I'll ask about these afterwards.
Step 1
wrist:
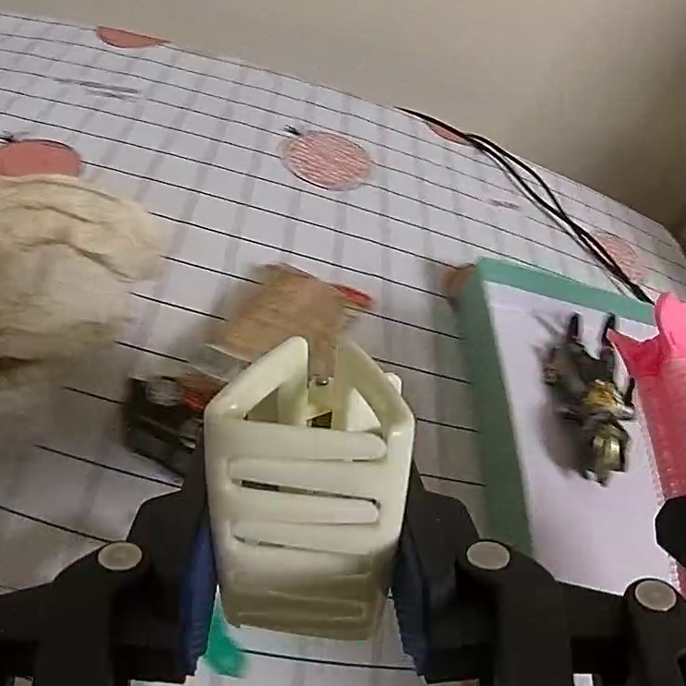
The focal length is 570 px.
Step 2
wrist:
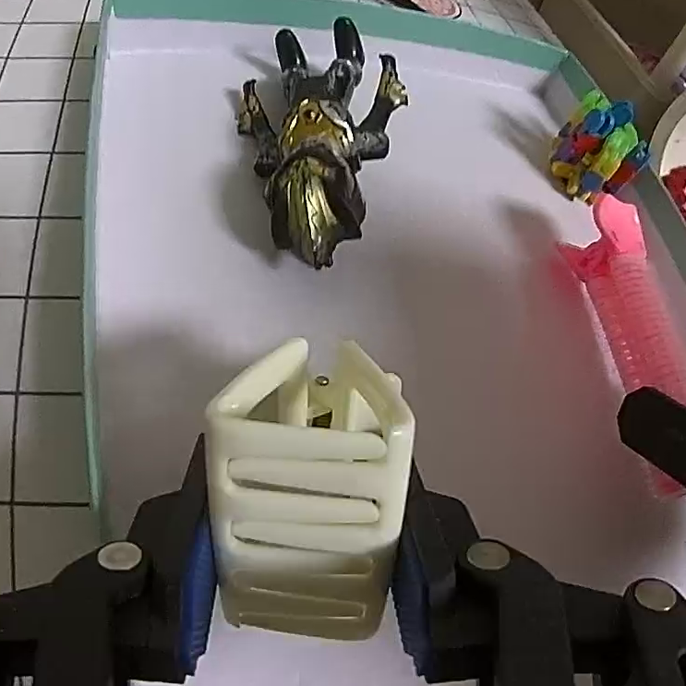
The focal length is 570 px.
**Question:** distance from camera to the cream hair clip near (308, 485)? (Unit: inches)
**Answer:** About 3.3 inches

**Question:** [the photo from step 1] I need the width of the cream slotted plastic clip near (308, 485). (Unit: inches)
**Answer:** About 1.2 inches

